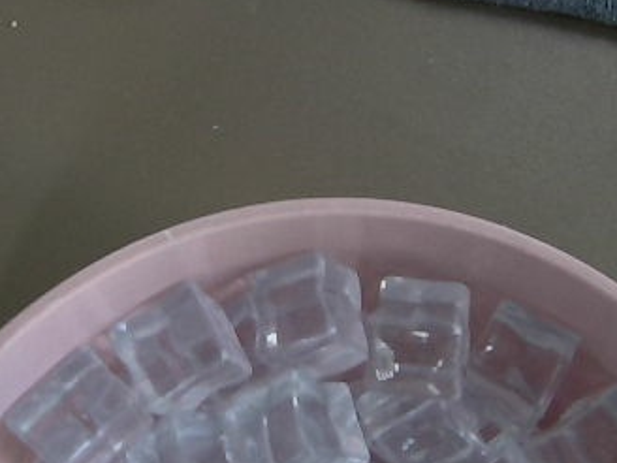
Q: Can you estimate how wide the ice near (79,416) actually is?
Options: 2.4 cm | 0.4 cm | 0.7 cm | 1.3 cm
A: 2.4 cm
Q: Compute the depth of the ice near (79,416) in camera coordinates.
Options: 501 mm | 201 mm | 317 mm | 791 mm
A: 201 mm
